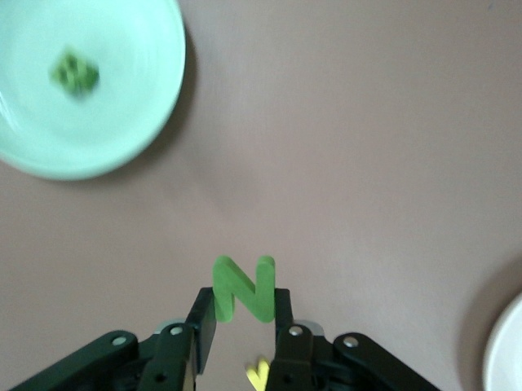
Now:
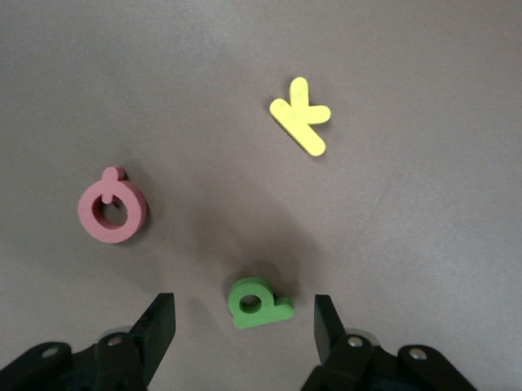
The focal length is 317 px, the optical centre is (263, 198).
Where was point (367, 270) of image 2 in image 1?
out of view
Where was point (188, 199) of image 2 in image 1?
out of view
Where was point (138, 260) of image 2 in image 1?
out of view
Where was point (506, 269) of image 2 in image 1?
out of view
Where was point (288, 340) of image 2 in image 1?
out of view
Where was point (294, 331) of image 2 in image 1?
out of view
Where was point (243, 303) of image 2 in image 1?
out of view
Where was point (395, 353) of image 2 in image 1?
on the gripper
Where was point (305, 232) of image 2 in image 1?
out of view
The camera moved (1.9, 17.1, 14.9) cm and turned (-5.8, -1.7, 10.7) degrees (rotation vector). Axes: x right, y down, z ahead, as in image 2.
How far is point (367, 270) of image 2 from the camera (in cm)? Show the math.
In image 1: out of view, so can't triangulate
Estimated depth: about 16.5 cm
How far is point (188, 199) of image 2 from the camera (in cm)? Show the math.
In image 1: out of view, so can't triangulate
Estimated depth: about 16.2 cm
